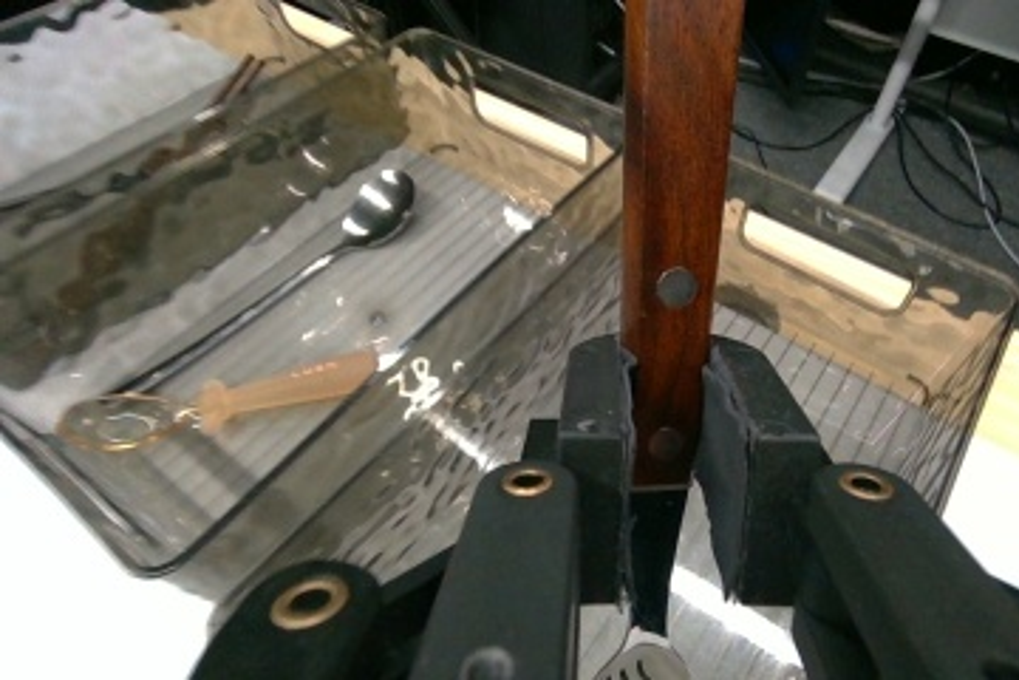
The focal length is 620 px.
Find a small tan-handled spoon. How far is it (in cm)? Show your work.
Location: (225, 400)
Endpoints: (214, 381), (222, 426)
Size in pixels = sqrt((222 - 214)^2 + (426 - 381)^2) = 46 px
Actual size ≈ 2.1 cm
Depth = focal length * actual size / size in pixels = 620 * 2.1 / 46 = 28.3 cm
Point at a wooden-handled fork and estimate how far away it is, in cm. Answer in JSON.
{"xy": [677, 213], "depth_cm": 8.2}
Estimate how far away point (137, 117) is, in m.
0.402
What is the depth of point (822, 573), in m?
0.069
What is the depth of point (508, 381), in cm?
24.6
